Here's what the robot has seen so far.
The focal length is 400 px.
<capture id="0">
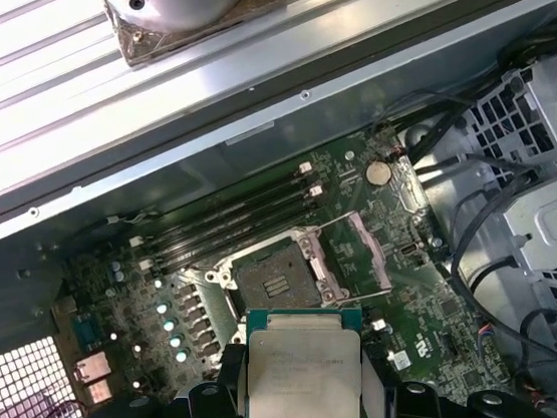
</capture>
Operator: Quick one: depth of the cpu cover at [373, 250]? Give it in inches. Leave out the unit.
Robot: 12.8
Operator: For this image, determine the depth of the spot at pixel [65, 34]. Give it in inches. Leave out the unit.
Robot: 14.7
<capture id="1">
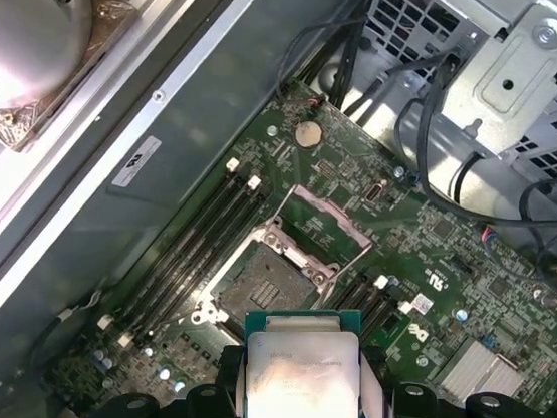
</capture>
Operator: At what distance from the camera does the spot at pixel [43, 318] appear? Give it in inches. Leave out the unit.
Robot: 9.3
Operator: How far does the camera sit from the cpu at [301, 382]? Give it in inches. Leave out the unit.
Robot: 6.0
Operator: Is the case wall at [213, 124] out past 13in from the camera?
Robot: No.
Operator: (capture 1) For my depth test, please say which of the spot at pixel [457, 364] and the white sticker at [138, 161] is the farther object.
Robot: spot at pixel [457, 364]
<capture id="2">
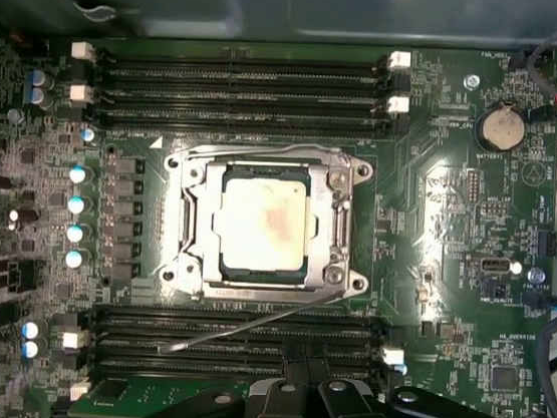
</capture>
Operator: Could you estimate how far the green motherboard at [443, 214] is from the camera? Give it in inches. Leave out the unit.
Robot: 7.7
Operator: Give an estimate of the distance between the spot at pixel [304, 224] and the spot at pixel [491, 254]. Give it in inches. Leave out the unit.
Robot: 3.7
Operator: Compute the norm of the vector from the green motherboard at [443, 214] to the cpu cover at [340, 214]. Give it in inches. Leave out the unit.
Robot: 2.0
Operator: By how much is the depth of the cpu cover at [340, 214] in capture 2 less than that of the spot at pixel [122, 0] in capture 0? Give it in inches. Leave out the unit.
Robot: 5.7
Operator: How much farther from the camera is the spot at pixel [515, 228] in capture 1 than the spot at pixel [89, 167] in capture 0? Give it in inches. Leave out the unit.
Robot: 4.7
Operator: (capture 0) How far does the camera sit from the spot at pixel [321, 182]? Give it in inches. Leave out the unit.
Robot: 13.0
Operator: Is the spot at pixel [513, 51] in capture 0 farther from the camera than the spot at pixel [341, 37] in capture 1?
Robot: No.
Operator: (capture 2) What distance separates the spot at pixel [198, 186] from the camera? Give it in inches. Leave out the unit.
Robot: 7.7
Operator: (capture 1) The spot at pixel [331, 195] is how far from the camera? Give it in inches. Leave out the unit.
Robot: 11.8
